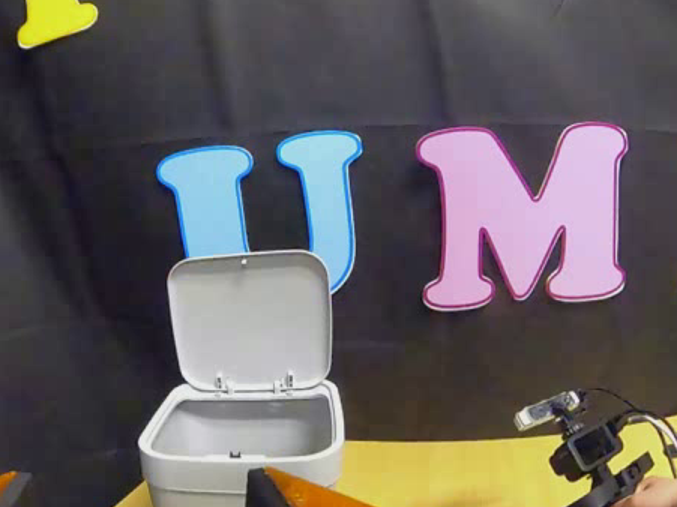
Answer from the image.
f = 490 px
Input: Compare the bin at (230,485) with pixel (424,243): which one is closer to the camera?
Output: bin at (230,485)
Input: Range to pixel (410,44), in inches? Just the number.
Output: 27.0
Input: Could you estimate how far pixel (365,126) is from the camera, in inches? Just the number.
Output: 28.5
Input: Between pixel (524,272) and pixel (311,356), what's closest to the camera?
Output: pixel (311,356)
